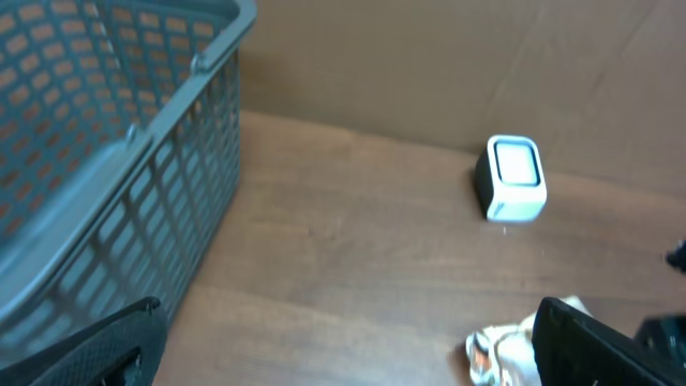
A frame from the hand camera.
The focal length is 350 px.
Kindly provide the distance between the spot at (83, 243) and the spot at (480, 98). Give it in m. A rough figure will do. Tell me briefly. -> It comes to 0.59 meters.
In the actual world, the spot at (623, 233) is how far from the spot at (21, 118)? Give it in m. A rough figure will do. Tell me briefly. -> It's about 0.90 meters.
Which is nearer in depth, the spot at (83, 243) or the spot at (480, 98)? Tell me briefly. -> That would be the spot at (83, 243).
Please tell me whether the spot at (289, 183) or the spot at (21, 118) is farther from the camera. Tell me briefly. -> The spot at (289, 183), it's more distant.
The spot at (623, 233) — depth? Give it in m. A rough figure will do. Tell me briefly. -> Its depth is about 0.59 meters.
